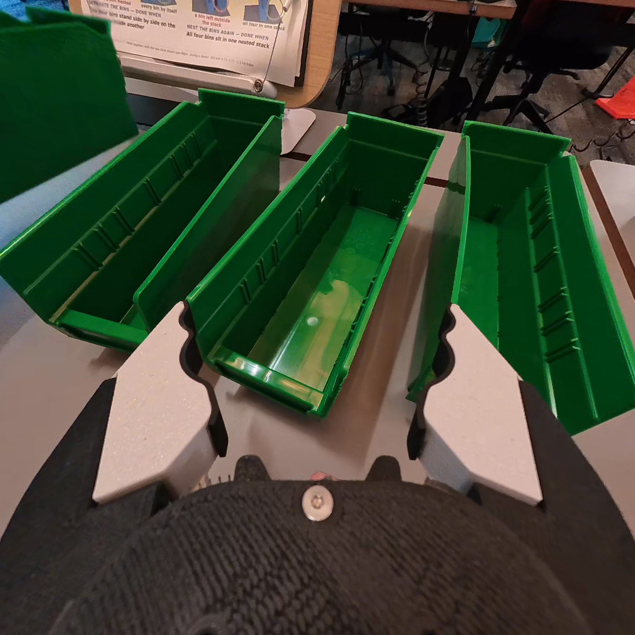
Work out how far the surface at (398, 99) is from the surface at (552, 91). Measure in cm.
144.2
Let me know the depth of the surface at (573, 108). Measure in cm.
218.2
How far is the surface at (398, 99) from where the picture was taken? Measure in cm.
211.2
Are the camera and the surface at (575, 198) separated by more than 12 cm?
yes
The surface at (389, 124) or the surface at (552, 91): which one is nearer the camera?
surface at (389, 124)
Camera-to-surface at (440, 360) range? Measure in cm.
10.0
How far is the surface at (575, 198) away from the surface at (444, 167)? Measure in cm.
24.1
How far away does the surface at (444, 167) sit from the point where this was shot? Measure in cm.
42.3
